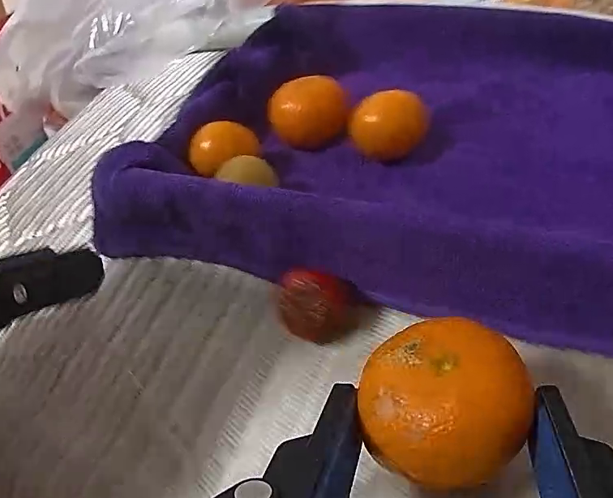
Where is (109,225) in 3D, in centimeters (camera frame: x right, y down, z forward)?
(-9.9, -1.2, 23.3)

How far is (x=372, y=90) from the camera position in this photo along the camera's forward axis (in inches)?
11.23

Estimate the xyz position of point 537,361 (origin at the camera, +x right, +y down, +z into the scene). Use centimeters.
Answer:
(7.1, 3.6, 14.2)

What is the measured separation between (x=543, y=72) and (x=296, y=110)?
0.493 ft

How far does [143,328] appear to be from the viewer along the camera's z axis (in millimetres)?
200

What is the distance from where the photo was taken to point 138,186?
21.2 centimetres

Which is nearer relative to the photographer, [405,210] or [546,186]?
[405,210]

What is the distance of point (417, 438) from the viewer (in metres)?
0.095

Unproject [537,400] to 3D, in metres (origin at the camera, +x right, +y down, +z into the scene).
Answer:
(0.051, 0.035, 0.101)

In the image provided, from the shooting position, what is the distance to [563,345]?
0.141m

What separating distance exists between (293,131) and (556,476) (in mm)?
201

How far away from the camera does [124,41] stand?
0.318 metres

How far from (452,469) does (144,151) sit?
190 mm

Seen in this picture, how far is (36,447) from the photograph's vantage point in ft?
0.555

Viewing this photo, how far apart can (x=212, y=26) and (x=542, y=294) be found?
0.305 m

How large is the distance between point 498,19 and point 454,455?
27.6 centimetres

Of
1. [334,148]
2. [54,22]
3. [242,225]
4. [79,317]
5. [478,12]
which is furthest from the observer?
[54,22]

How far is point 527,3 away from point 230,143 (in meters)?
0.243

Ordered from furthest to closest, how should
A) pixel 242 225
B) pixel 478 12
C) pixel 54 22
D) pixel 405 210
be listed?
pixel 54 22, pixel 478 12, pixel 242 225, pixel 405 210

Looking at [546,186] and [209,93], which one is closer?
[546,186]

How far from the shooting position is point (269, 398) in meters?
0.160

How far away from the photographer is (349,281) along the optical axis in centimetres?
17.0

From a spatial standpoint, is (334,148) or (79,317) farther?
(334,148)
